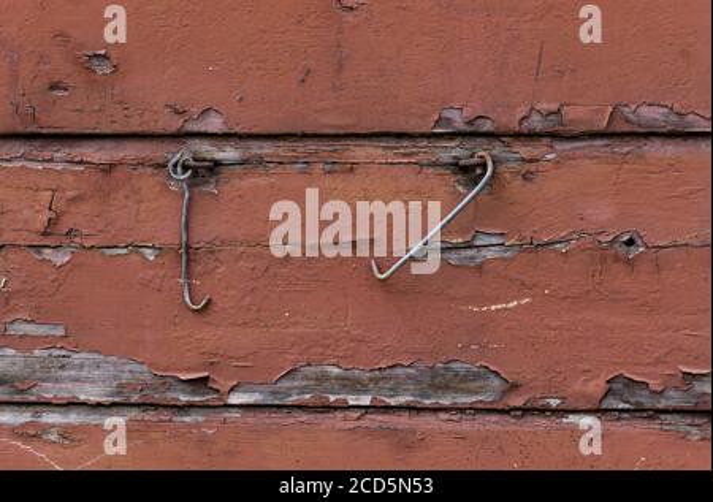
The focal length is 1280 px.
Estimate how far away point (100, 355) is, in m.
0.802
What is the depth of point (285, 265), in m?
0.793
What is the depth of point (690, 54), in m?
0.772
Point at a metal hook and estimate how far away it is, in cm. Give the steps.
Location: (184, 227)
Edges: (178, 152), (194, 311)
Span in pixels = sqrt((194 - 178)^2 + (311 - 152)^2) = 160 px
Actual span ≈ 9.8 cm
Depth = focal length * actual span / span in pixels = 1280 * 9.8 / 160 = 78.4 cm
